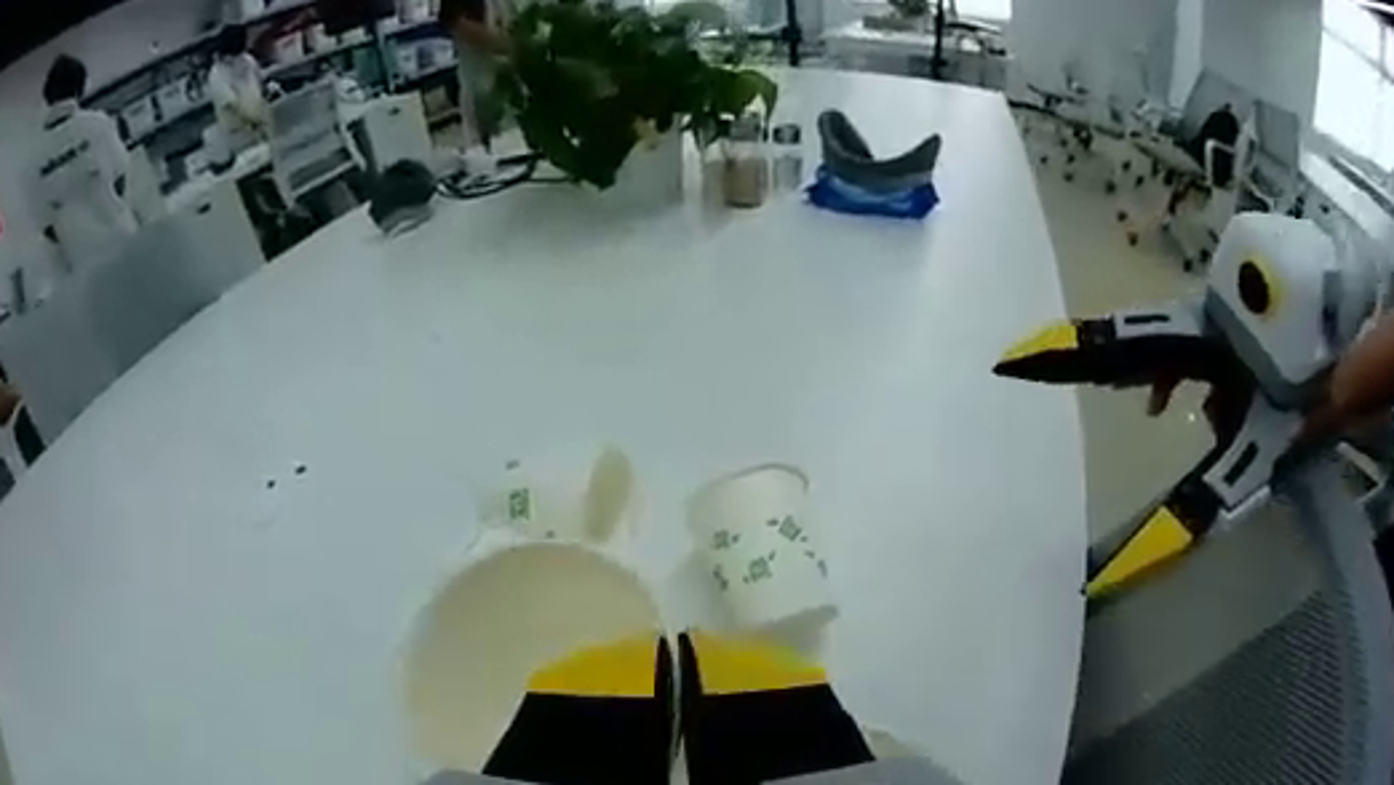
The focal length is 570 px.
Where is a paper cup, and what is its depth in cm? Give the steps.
Location: (751, 530)
Edges: (706, 563), (813, 538)
Size in the image = √((813 - 706)² + (563 - 538)²) = 110 px
Real size ≈ 5.7 cm
Distance from the camera = focal length × real size / size in the image = 570 × 5.7 / 110 = 29.5 cm
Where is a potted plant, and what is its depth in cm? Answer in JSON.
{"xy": [604, 81], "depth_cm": 59.8}
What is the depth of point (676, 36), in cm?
63.0
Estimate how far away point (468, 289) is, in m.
0.644
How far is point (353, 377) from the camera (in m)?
0.526
